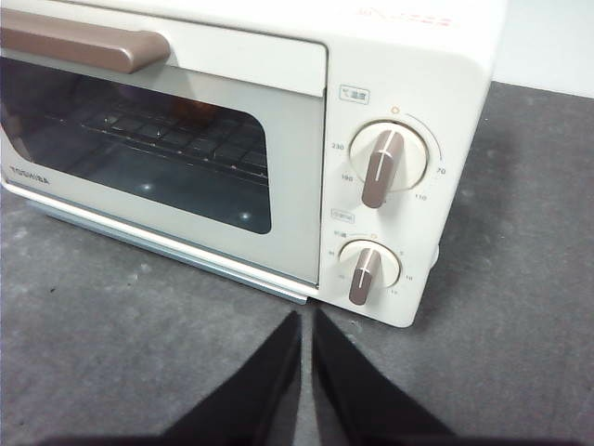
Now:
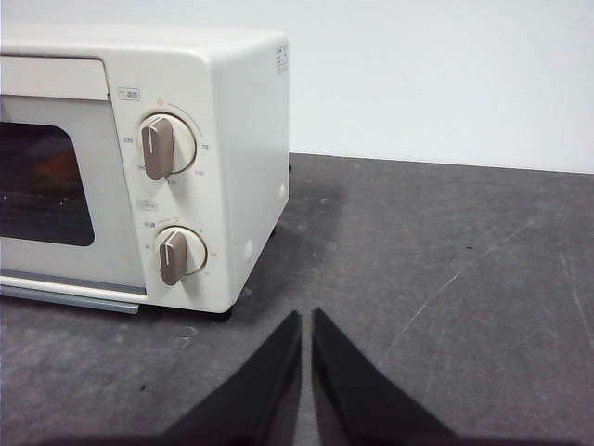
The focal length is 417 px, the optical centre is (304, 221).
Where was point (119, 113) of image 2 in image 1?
[333, 115]
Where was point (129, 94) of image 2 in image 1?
[354, 94]
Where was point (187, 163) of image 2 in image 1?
[408, 185]
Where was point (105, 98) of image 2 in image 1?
[319, 93]
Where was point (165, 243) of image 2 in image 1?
[363, 268]
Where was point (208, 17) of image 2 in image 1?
out of view
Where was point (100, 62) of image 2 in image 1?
[323, 49]
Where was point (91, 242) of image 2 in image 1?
[267, 232]
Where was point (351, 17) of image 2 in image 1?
out of view
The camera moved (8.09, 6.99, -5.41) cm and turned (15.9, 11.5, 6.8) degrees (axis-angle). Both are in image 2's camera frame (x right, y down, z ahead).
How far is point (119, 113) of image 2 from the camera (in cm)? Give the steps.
Match in image 1: (333, 115)
Lens distortion: small
Without the rotation = (333, 115) rotated by (-15.9, -11.5, -6.8) degrees = (243, 235)
Disparity in x = 243 − 119 = 124 px
Pixels from centre = 243 − 304 = -61 px
Depth = (focal length × move right − pixels from centre × move ahead) / disparity = (417 × 8.09 − (-61) × (-5.41)) / 124 = (3373.53 − 330.01) / 124 = 3043.52 / 124 = 24.5 cm
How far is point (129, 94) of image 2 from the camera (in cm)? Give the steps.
Match in image 1: (354, 94)
Lens distortion: small
Without the rotation = (354, 94) rotated by (-15.9, -11.5, -6.8) degrees = (261, 214)
Disparity in x = 261 − 129 = 132 px
Pixels from centre = 261 − 304 = -43 px
Depth = (focal length × move right − pixels from centre × move ahead) / disparity = (417 × 8.09 − (-43) × (-5.41)) / 132 = (3373.53 − 232.63) / 132 = 3140.9 / 132 = 23.8 cm
